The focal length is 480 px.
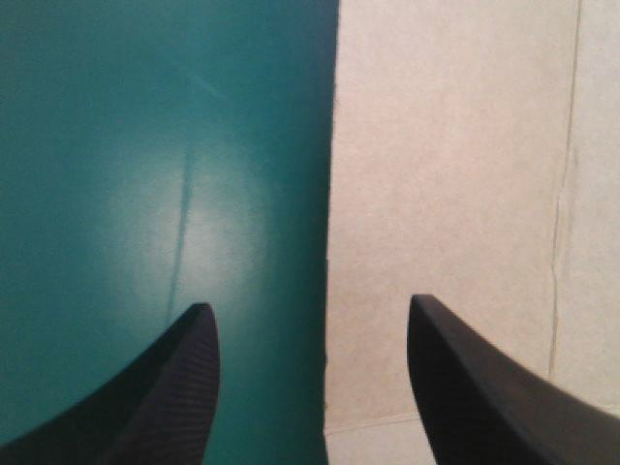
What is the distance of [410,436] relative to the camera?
0.668ft

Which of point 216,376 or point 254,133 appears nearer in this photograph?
point 216,376

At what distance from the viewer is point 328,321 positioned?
0.189 m

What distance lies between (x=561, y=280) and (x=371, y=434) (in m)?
0.102

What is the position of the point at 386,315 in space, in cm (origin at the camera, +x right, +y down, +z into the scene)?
(3.3, 4.4, 19.9)

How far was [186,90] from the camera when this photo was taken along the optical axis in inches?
8.68

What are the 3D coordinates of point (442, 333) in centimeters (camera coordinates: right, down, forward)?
(2.7, 2.5, 9.5)

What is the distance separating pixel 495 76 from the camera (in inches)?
7.86

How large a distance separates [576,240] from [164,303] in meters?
0.186

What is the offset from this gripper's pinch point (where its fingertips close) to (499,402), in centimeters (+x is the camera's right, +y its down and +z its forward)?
(2.7, -0.3, -4.8)

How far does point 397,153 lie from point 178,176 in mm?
102

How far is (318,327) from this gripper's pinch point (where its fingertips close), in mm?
104

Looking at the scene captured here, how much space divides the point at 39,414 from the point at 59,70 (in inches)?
6.67

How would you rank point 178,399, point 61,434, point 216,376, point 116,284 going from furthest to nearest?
point 116,284
point 216,376
point 178,399
point 61,434

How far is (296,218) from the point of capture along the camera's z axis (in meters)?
0.218

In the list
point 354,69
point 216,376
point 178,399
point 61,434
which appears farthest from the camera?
point 354,69

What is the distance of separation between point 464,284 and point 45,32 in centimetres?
22.4

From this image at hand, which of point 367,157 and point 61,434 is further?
point 367,157

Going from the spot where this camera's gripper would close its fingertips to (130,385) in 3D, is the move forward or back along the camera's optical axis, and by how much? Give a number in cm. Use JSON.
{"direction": "back", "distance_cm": 3.9}

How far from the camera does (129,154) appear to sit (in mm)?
227

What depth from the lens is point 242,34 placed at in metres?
0.215

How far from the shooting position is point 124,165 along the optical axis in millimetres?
228

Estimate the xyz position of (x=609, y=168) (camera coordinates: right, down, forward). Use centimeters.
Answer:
(12.3, -1.6, 19.6)

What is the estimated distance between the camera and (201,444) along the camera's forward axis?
0.336 feet

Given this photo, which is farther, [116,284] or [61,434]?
[116,284]

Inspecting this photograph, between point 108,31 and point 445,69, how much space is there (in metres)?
0.153

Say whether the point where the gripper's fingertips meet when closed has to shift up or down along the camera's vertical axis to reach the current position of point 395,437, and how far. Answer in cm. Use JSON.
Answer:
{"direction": "down", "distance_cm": 6.4}
